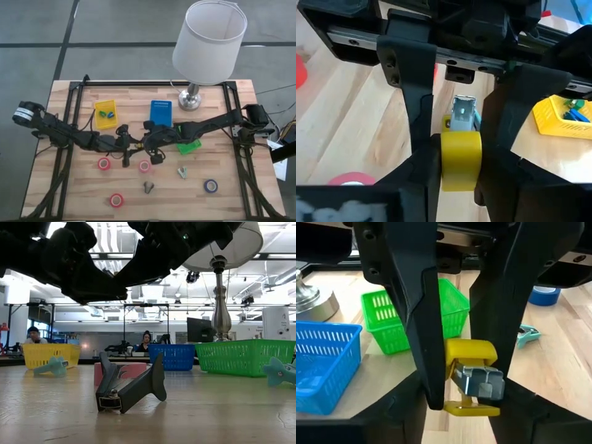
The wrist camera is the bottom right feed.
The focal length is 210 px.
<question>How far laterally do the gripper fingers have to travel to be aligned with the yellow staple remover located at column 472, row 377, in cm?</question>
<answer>right: 0.2cm</answer>
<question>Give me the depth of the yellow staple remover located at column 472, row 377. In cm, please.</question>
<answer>7.0cm</answer>
